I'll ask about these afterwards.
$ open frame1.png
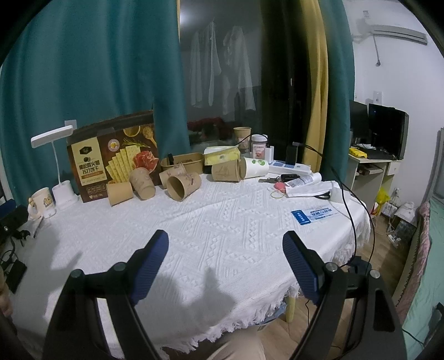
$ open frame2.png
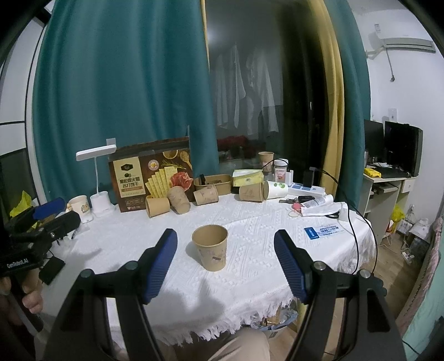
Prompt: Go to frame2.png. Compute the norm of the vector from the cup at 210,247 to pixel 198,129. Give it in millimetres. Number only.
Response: 522

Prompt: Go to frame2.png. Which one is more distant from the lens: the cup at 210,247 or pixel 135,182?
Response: pixel 135,182

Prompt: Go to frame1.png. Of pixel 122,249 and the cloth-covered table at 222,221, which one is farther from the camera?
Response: cloth-covered table at 222,221

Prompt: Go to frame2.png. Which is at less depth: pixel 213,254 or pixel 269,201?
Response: pixel 213,254

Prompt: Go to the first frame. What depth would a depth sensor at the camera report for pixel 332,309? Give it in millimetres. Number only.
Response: 42

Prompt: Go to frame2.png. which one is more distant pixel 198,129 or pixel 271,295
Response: pixel 198,129

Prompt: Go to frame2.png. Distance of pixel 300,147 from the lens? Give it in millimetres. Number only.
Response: 1168

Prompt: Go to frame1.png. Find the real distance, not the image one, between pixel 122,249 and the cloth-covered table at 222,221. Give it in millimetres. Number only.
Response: 230

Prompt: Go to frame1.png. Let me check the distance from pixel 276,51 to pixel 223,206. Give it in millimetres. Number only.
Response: 1166

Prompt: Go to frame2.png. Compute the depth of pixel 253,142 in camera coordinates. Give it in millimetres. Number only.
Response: 1353

